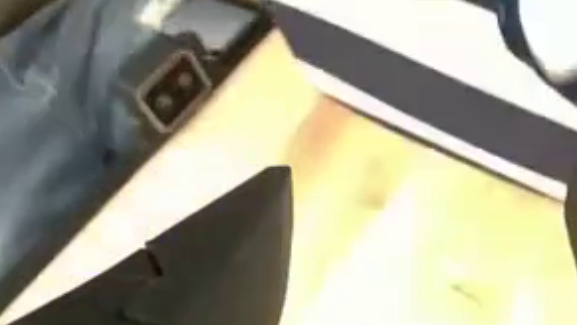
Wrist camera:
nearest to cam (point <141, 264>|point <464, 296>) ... point <141, 264>
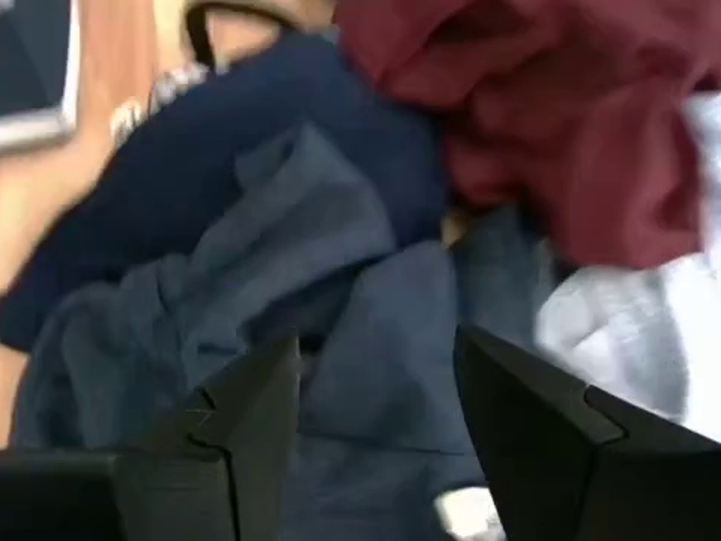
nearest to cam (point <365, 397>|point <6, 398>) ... point <365, 397>
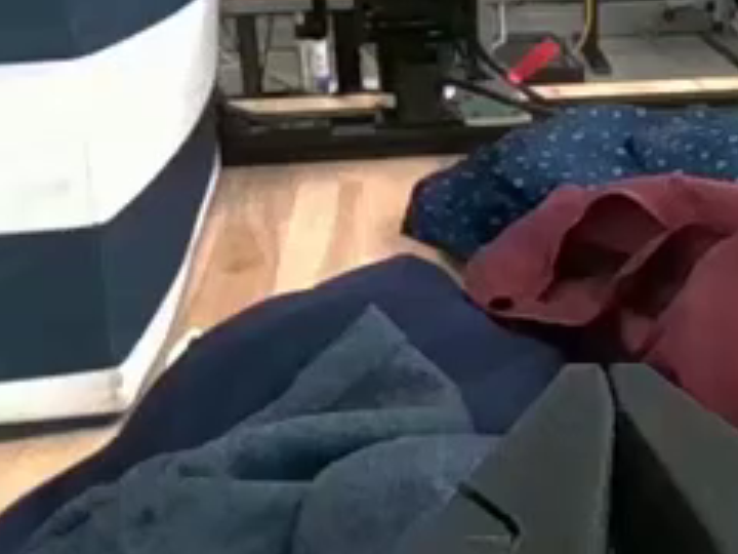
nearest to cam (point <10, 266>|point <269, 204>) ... point <10, 266>
